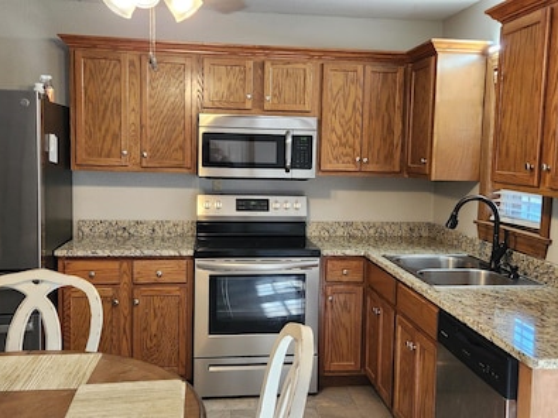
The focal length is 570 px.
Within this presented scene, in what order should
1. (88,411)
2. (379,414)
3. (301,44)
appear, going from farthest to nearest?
(301,44) → (379,414) → (88,411)

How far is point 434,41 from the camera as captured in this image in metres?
3.15

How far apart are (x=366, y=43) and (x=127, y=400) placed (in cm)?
305

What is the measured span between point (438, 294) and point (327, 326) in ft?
3.92

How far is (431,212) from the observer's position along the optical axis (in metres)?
4.05

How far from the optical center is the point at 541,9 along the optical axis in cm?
217

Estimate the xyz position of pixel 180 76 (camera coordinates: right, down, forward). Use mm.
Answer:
(-600, -803, 3479)

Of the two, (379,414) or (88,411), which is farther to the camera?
(379,414)

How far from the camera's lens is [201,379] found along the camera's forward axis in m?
3.35

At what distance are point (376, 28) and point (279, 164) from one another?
48.1 inches

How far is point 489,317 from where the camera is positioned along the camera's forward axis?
6.68 ft

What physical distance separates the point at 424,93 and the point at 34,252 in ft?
7.72

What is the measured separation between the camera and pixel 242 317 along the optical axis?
3339 millimetres

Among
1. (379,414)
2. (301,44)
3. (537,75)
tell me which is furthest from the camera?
(301,44)

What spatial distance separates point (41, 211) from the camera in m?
3.02

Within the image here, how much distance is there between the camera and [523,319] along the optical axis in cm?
201

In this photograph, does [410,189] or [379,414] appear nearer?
[379,414]

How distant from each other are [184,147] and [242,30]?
914mm

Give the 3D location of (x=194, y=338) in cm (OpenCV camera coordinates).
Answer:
(-49, 75, 334)

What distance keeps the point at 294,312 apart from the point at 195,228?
944 millimetres

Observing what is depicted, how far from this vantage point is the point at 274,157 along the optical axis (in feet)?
11.6

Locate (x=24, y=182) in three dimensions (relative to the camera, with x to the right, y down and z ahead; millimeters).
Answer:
(-1310, -135, 2967)

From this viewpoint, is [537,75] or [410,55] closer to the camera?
[537,75]
